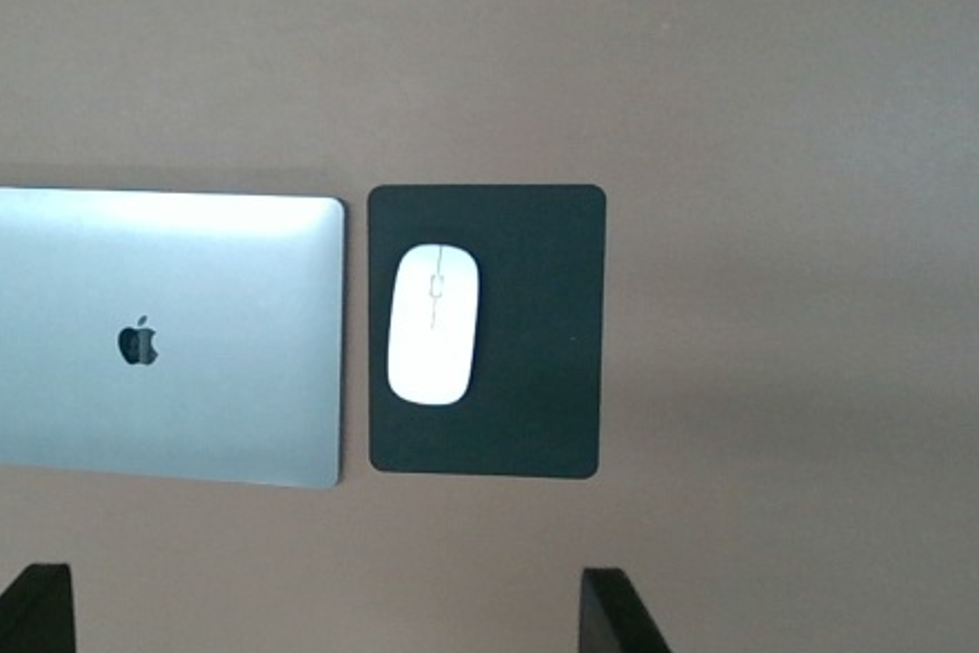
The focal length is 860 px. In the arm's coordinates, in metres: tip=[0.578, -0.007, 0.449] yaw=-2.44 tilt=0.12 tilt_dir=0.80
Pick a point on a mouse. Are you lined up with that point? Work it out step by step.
Mouse: at (431, 325)
Going straight down, the gripper lands at: (439, 312)
Offset right in the picture: about -0.006 m
Offset up in the picture: about -0.008 m
Picture right, in the arm's axes = (cos(yaw), sin(yaw)) = (cos(-2.44), sin(-2.44)) = (-0.764, -0.645)
Picture up, in the arm's axes = (-sin(yaw), cos(yaw)) = (0.645, -0.764)
Move = offset right * picture right + offset up * picture up = -0.006 * (-0.764, -0.645) + (-0.008) * (0.645, -0.764) = (-0.001, 0.010) m
Goal = tip + move = (0.578, -0.007) + (-0.001, 0.010) = (0.577, 0.003) m
Length of the move = sqrt((-0.001)^2 + 0.010^2) = 0.010 m
Lined up (within 0.02 m)? 0.010 < 0.02, so yes
